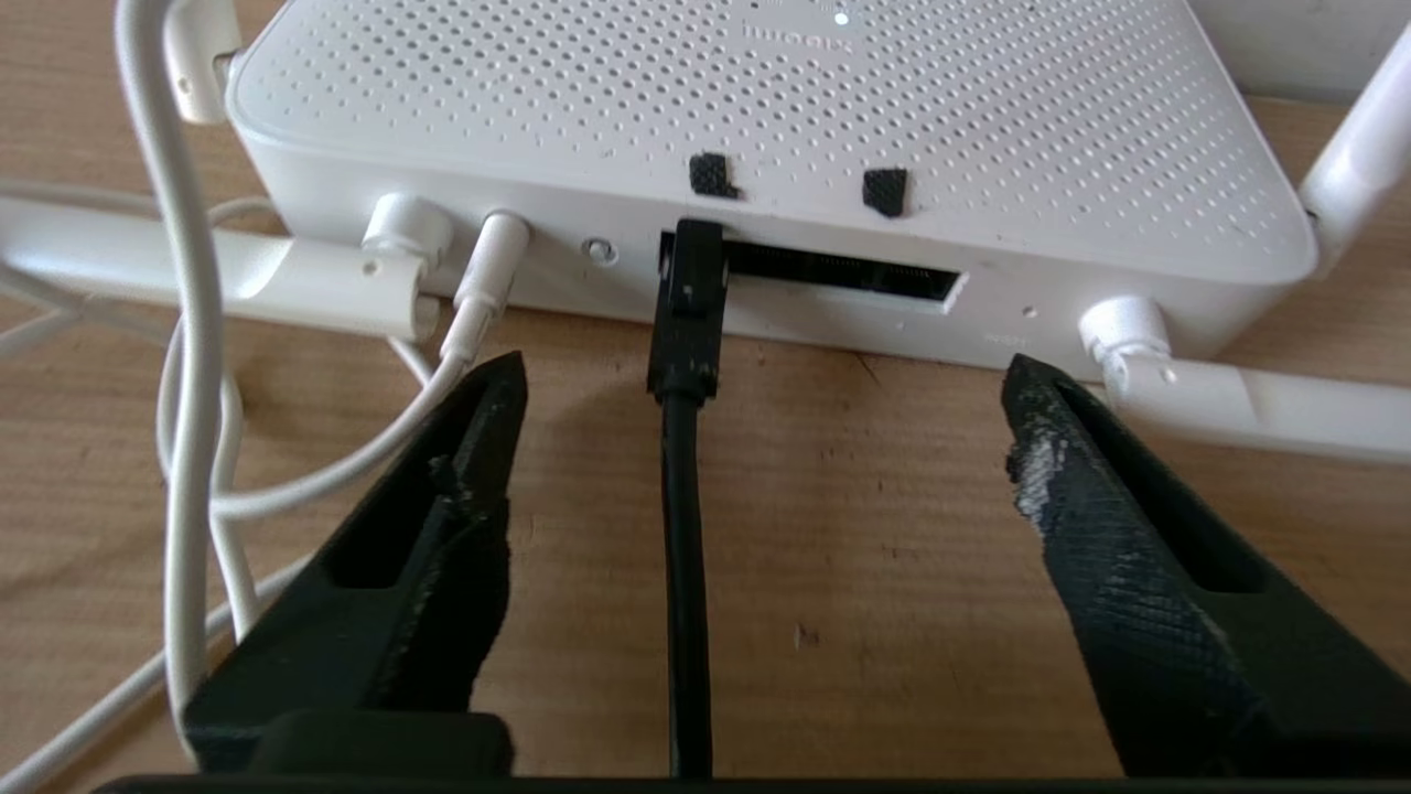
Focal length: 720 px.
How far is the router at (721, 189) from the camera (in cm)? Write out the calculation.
True span: about 19.8 cm
Edge pixels: (268, 189), (1293, 189)
Apparent span = 1293 - 268 = 1025 px
Depth = focal length * true span / apparent span = 720 * 19.8 / 1025 = 13.9 cm
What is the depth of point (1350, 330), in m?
0.174
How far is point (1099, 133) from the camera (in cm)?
14.3
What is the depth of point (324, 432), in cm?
12.8
